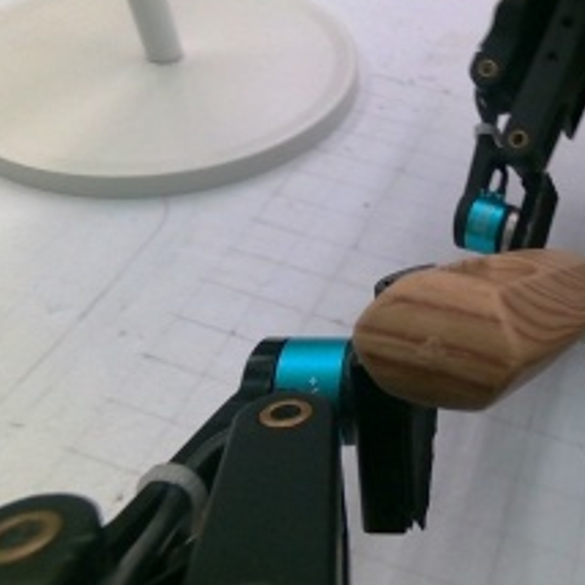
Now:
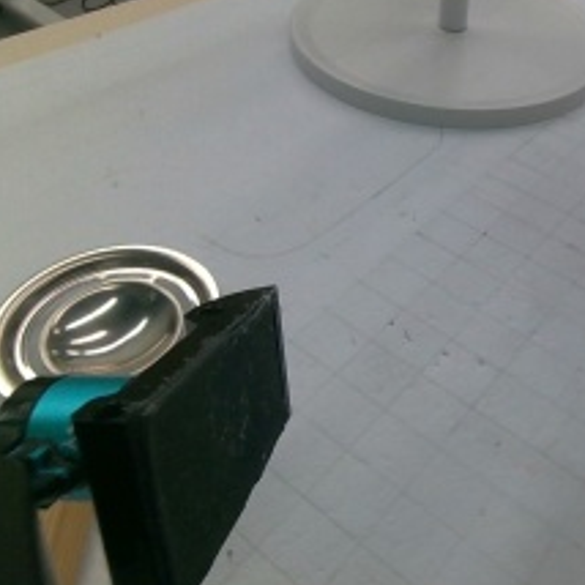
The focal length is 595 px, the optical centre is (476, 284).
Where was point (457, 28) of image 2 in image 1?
[170, 58]
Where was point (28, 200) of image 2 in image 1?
out of view
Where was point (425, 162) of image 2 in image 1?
[147, 250]
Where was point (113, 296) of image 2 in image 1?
out of view
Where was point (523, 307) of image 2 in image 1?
hidden
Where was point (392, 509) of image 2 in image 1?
out of view
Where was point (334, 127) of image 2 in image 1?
[19, 226]
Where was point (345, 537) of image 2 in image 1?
out of view
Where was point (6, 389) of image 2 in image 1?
out of view
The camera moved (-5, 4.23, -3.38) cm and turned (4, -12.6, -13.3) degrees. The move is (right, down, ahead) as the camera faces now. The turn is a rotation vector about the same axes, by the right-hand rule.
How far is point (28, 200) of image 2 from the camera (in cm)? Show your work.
Match in image 1: out of view, so can't triangulate
Depth ≈ 26.2 cm
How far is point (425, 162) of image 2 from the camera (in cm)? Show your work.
Match in image 1: (147, 250)
Lens distortion: small
Without the rotation = (147, 250) rotated by (-4, 12.6, 13.3) degrees = (312, 239)
Parallax in x = 312 − 425 = -113 px
Pixels from centre = 312 − 476 = -164 px
Depth = (focal length × move right − pixels from centre × move ahead) ÷ parallax = (595 × (-5) − (-164) × (-3.38)) ÷ (-113) = (-2975 − 554.32) ÷ (-113) = -3529.32 ÷ (-113) = 31.2 cm
